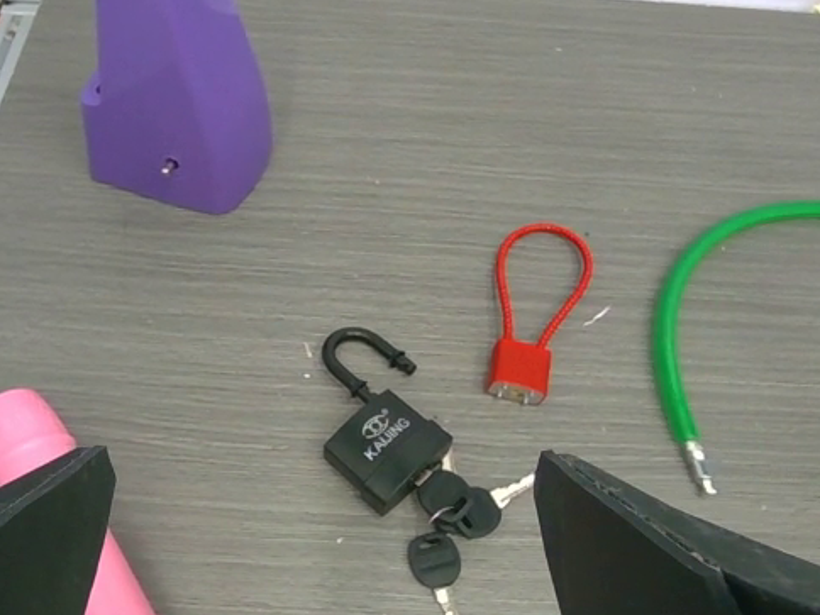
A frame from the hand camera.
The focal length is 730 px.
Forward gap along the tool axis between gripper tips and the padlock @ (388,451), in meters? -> 0.139 meters from the fingertips.
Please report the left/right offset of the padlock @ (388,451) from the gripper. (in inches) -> About 1.3 inches to the right, I think.
